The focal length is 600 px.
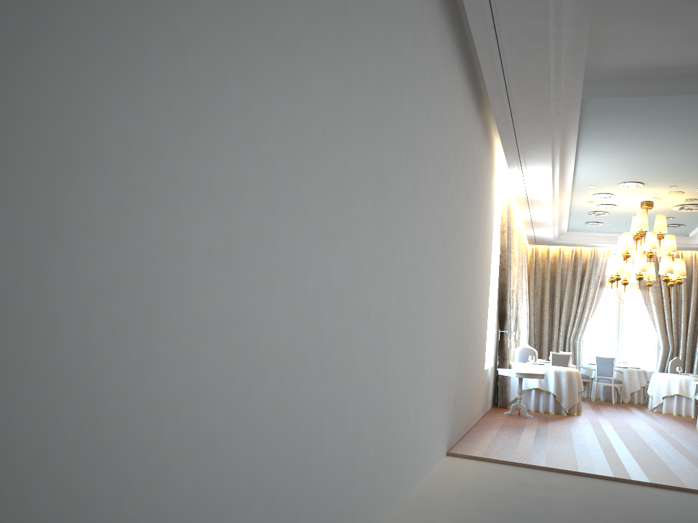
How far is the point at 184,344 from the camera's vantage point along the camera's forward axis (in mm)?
1854

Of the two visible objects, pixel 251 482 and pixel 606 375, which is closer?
pixel 251 482

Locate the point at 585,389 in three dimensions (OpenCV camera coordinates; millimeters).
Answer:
(6003, 3248, 15364)

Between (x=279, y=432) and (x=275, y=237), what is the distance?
82 centimetres

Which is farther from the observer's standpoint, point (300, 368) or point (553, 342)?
point (553, 342)

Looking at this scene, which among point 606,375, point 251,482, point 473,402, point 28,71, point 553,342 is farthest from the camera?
point 553,342

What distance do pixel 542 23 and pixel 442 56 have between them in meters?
0.90

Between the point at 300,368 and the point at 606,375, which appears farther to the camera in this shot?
the point at 606,375

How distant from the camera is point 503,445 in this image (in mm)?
7379

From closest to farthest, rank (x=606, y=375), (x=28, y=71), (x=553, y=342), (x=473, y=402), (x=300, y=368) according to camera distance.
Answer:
(x=28, y=71), (x=300, y=368), (x=473, y=402), (x=606, y=375), (x=553, y=342)

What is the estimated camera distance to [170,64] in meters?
1.73

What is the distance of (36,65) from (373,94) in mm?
2468

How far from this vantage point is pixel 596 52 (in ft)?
22.2

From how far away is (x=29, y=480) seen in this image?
1325 mm

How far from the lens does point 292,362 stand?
103 inches

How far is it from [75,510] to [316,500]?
1703mm

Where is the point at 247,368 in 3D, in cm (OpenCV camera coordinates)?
(-38, 40, 224)

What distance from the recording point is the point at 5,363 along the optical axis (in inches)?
49.3

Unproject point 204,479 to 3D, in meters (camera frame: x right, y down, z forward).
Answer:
(-0.48, 0.72, 2.00)

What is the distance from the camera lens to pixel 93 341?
149 cm

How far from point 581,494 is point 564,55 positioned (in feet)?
14.0

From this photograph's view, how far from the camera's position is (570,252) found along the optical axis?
17160 mm

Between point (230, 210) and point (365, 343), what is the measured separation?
1770 millimetres
